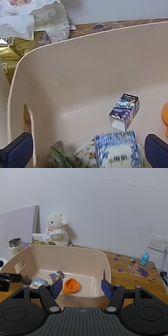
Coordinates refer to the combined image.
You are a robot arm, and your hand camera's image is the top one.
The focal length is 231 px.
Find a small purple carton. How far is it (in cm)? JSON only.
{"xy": [123, 110], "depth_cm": 30.2}
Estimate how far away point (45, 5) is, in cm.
42.3
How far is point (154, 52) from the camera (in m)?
0.319
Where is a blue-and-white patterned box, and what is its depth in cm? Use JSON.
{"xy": [119, 160], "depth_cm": 22.3}
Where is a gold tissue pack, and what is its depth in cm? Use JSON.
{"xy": [9, 46], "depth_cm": 40.3}
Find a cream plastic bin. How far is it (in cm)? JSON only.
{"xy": [150, 47], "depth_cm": 31.3}
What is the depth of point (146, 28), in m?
0.297
